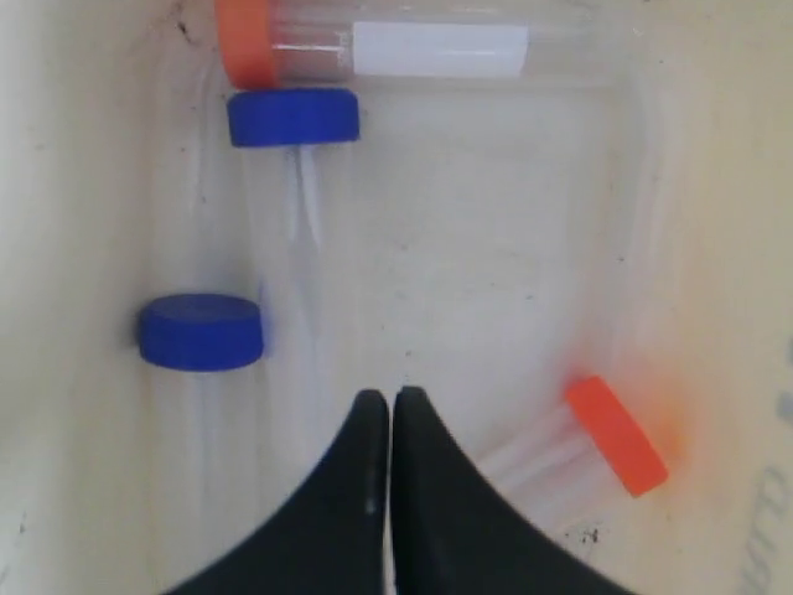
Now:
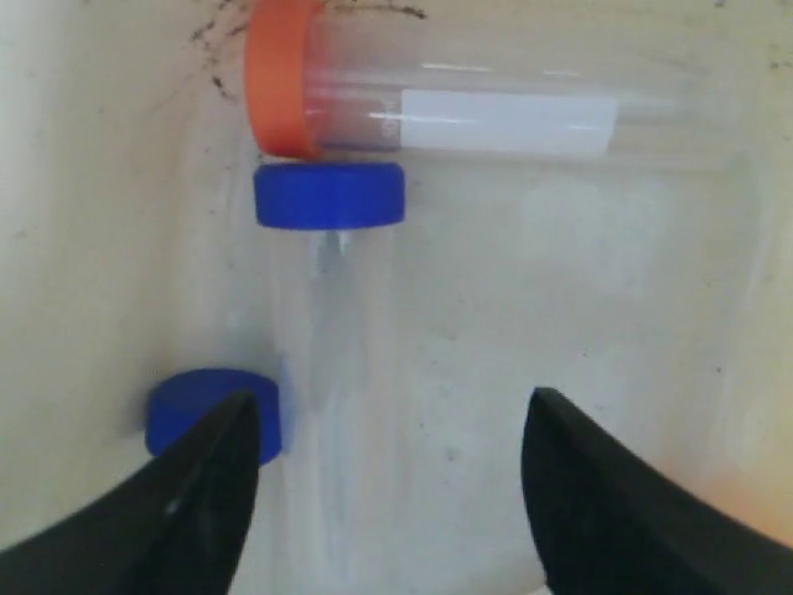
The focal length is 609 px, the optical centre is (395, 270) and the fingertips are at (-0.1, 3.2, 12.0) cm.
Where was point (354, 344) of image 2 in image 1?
[321, 255]
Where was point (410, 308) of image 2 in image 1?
[368, 221]
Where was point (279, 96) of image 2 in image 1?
[248, 32]
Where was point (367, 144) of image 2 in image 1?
[323, 75]
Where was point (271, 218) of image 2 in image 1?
[246, 138]
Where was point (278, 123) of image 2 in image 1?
[248, 56]
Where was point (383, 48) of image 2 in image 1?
out of view
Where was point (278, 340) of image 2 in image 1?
[255, 253]
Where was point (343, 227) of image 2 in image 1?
[310, 143]
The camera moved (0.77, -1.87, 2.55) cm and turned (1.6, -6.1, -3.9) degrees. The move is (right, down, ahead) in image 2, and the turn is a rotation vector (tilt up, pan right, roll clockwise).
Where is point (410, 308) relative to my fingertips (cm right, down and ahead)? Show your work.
Same point in image 1: (368, 221)
Lens distortion: small
Without the rotation = (368, 221) rotated by (-1.6, 6.1, 3.9) degrees = (436, 239)
Shift in y = 239 - 308 = -69 px
Pixels from centre = 239 - 270 = -31 px
Depth = (focal length · move down - pixels from centre · move ahead) / shift = (609 · (-1.87) - (-31) · 2.55) / (-69) = (-1138.83 - (-79.05)) / (-69) = -1059.78 / (-69) = 15.4 cm
Right of the camera = (x - centre x) · depth / focal length = (410 - 395) · 15.4 / 609 = 0.4 cm
Down from the camera = (y - centre y) · depth / focal length = (308 - 270) · 15.4 / 609 = 1.0 cm
From the fingertips = (right, down, depth) - fingertips = (0.4, 1.0, 15.4) - (-0.1, 3.2, 12.0) = (0.5, -2.2, 3.4) cm
Between the fingers? no
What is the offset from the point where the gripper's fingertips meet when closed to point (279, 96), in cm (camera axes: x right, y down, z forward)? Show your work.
Same point in image 1: (248, 32)
Lens distortion: small
Without the rotation = (248, 32) rotated by (-1.6, 6.1, 3.9) degrees = (332, 49)
Shift in x = 332 - 279 = 53 px
Pixels from centre = 332 - 395 = -63 px
Depth = (focal length · move right - pixels from centre · move ahead) / shift = (609 · 0.77 - (-63) · 2.55) / 53 = (468.93 - (-160.65)) / 53 = 629.58 / 53 = 11.9 cm
Right of the camera = (x - centre x) · depth / focal length = (279 - 395) · 11.9 / 609 = -2.3 cm
Down from the camera = (y - centre y) · depth / focal length = (96 - 270) · 11.9 / 609 = -3.4 cm
From the fingertips = (right, down, depth) - fingertips = (-2.3, -3.4, 11.9) - (-0.1, 3.2, 12.0) = (-2.2, -6.6, -0.1) cm
Between the fingers? no
